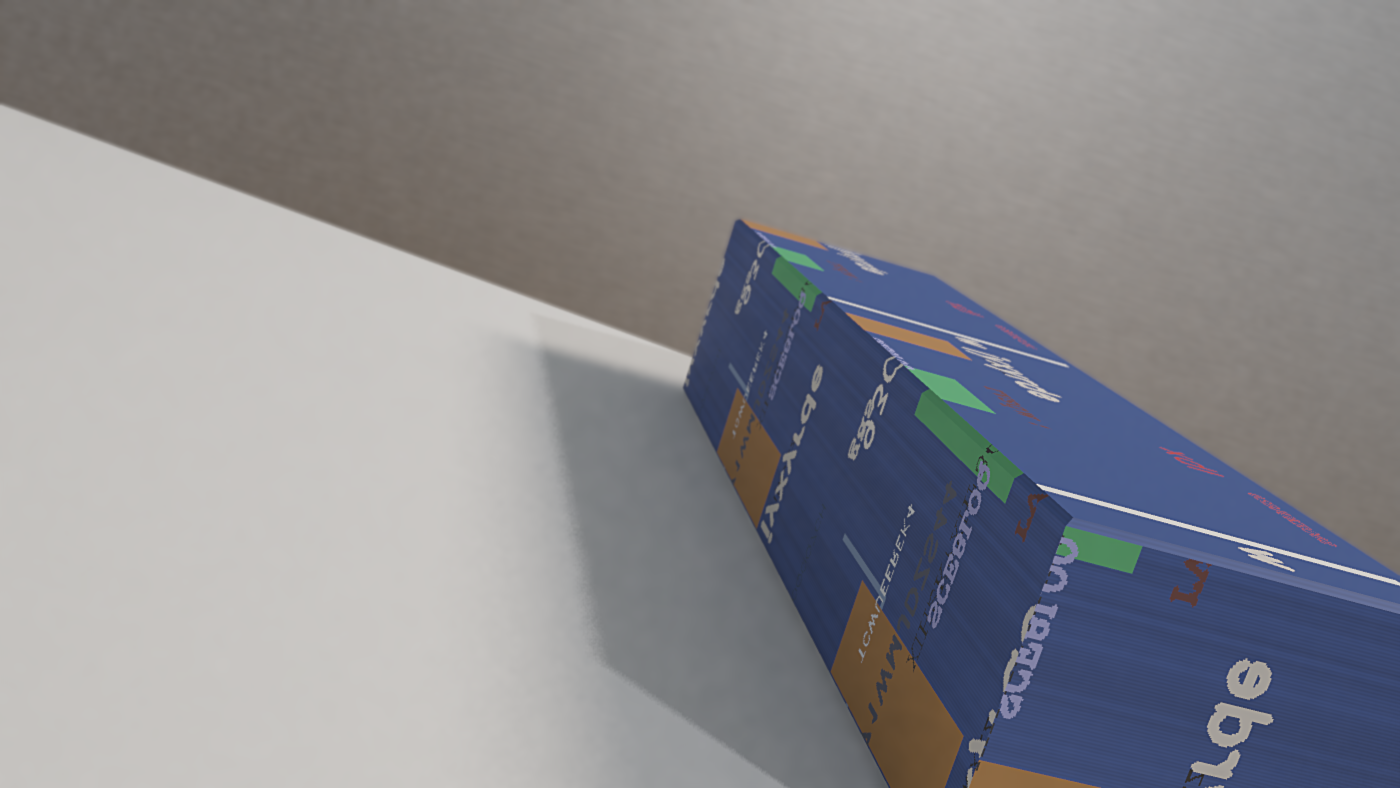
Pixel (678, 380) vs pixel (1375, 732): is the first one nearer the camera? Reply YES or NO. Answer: NO
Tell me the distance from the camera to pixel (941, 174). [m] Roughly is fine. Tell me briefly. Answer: Depth: 2.93 m.
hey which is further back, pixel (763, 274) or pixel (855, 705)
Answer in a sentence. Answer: Pixel (763, 274) is the more distant one.
